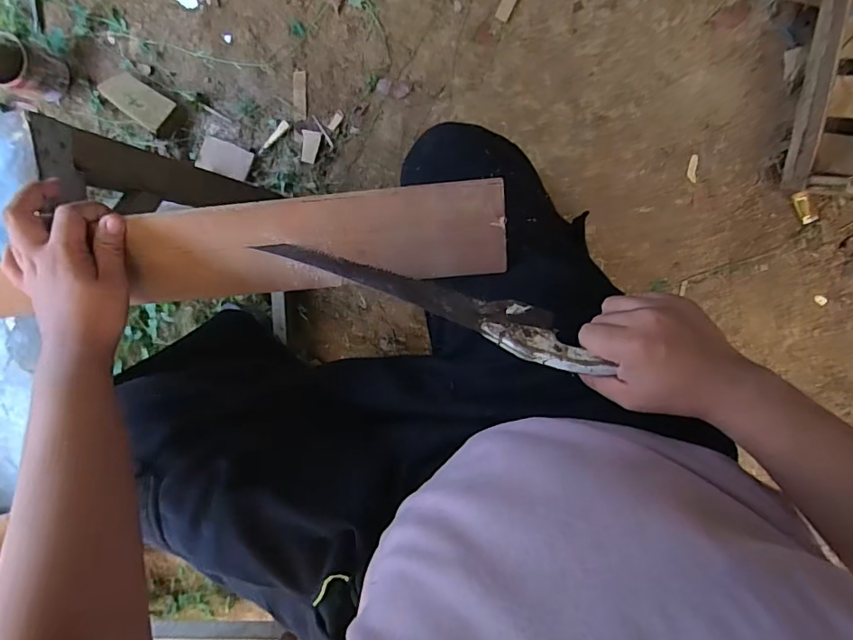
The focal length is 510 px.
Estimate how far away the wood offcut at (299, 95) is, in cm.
108.7
